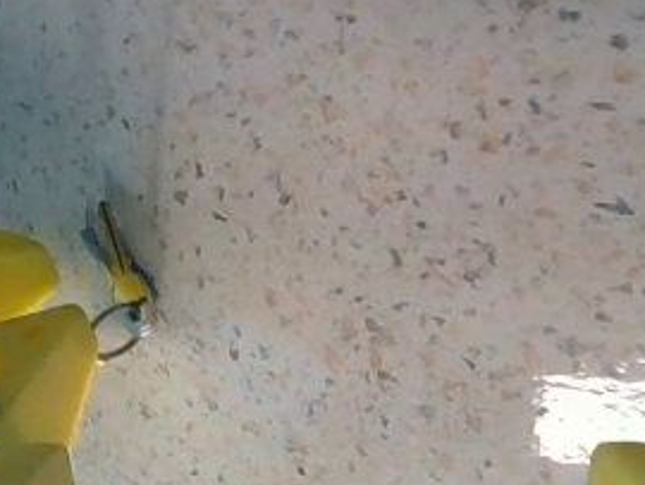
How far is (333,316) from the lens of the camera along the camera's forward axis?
0.574 ft

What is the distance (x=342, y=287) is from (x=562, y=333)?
4.4 centimetres

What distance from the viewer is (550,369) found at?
14.4cm

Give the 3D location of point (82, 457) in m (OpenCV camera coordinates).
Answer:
(-0.067, 0.059, 0.267)

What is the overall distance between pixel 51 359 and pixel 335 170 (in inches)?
2.76

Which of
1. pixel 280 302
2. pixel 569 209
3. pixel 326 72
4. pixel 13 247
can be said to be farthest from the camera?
pixel 13 247

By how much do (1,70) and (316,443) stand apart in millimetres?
123

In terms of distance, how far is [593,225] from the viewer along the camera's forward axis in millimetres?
131

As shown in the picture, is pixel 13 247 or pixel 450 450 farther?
pixel 13 247

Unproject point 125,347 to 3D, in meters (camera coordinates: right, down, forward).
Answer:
(-0.048, 0.025, 0.231)

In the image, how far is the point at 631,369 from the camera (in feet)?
0.441

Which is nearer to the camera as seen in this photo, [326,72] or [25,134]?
[326,72]

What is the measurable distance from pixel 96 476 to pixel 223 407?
7.4 cm

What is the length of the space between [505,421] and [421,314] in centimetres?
2.2

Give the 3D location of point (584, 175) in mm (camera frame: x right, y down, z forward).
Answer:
(36, -9, 129)

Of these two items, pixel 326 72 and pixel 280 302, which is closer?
pixel 326 72

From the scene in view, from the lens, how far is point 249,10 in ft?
0.537

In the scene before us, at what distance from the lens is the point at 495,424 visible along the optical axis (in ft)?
0.512

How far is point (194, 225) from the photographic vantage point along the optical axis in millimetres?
195

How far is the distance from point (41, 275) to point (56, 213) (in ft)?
0.069

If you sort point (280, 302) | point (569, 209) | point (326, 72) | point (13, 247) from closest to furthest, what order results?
point (569, 209) → point (326, 72) → point (280, 302) → point (13, 247)

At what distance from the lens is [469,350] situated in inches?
6.07

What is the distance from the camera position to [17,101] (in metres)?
0.230
